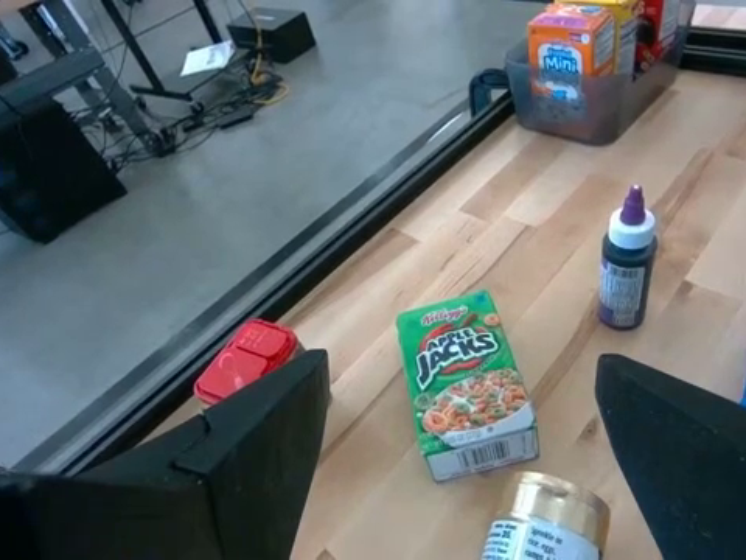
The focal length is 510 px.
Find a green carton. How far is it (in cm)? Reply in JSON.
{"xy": [473, 411], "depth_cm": 31.3}
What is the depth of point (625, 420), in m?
0.094
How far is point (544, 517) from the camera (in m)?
0.248
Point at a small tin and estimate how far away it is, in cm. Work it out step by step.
Pixel: (554, 518)
Edge pixels: (498, 515), (608, 515)
Size in pixels = 608 - 498 = 110 px
True size: about 5.6 cm
Depth = focal length * true size / size in pixels = 510 * 5.6 / 110 = 26.0 cm
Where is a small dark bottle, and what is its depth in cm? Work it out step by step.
Pixel: (625, 263)
Edge pixels: (602, 254), (653, 259)
Size in pixels = sqrt((653 - 602)^2 + (259 - 254)^2) = 51 px
True size: about 3.2 cm
Depth = focal length * true size / size in pixels = 510 * 3.2 / 51 = 32.0 cm
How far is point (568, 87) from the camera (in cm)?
51.1
